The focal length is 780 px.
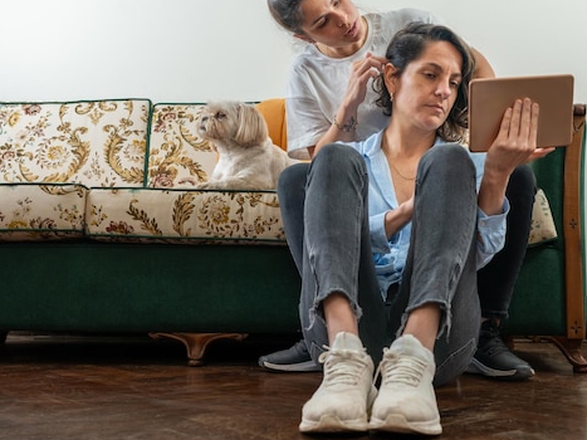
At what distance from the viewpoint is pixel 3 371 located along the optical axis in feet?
5.82

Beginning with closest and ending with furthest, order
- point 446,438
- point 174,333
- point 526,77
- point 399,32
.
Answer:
point 446,438, point 526,77, point 399,32, point 174,333

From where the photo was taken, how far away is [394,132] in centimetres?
153

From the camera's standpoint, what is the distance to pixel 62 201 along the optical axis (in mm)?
1912

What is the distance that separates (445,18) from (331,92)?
3.91 ft

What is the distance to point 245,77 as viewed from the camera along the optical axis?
2934 mm

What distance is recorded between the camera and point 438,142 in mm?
1518

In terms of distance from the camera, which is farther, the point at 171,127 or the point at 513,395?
the point at 171,127

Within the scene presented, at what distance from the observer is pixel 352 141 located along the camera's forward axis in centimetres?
168

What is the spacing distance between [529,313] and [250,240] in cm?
68

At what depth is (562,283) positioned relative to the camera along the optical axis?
6.01 ft

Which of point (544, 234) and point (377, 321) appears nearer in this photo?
point (377, 321)

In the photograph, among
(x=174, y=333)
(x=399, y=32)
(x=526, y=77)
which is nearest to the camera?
(x=526, y=77)

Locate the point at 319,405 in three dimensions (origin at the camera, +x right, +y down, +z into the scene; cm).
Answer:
(3, 24, 103)

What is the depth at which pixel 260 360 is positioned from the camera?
184cm

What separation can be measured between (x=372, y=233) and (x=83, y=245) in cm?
89

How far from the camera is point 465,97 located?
153 cm

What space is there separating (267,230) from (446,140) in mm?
527

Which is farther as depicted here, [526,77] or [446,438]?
[526,77]

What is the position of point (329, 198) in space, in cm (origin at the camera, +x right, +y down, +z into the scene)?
(6, -3, 118)

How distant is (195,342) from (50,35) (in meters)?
1.71

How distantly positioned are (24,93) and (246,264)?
163 cm

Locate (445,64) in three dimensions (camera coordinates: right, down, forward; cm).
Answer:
(29, -29, 146)
